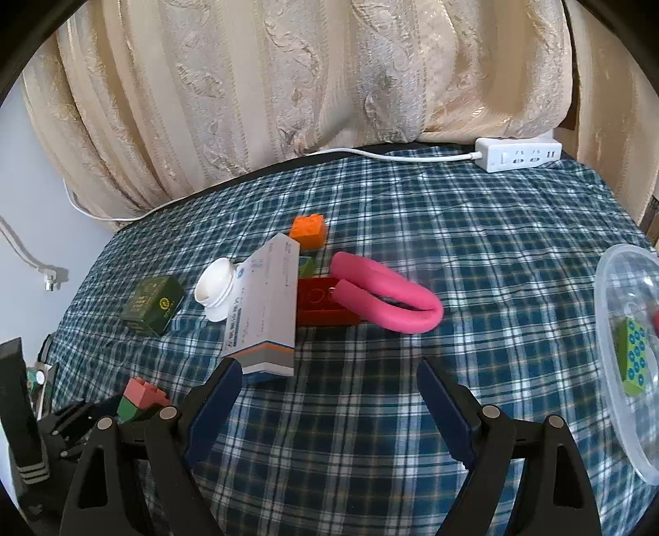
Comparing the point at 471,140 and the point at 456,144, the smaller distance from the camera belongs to the point at 471,140.
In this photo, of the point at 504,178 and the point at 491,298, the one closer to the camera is the point at 491,298.
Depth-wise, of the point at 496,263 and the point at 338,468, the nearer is the point at 338,468.
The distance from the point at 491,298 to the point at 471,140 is 10.5 inches.
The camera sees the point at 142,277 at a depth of 12.9 inches.
